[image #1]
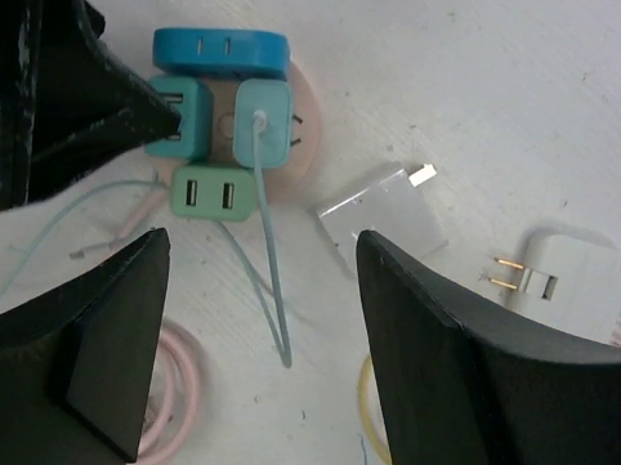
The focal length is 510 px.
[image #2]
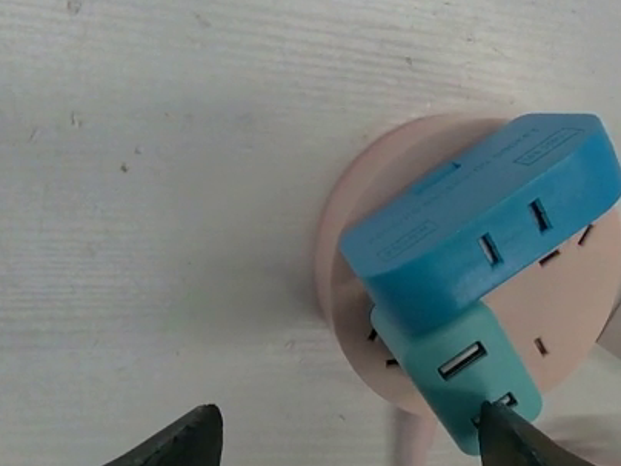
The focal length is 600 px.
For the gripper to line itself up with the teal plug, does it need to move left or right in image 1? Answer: left
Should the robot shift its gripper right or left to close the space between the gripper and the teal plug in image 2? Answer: right
